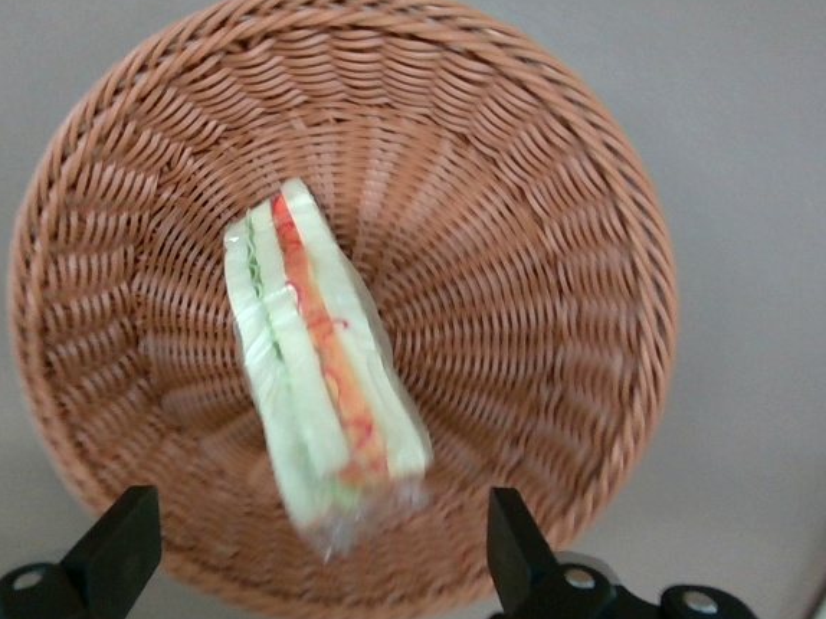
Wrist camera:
The along-axis distance from the fingertips to the basket at [524, 180] works out to 11.5 cm.
From the lens, the sandwich at [320, 370] is about 19.6 cm away.
According to the wrist camera, the basket at [524, 180] sits relative to the claw's center line at 9.9 cm up.
The lateral move that lines the hand up with the basket at [524, 180] is 8.6 cm right.
The lateral move that lines the hand up with the sandwich at [320, 370] is 0.5 cm left.
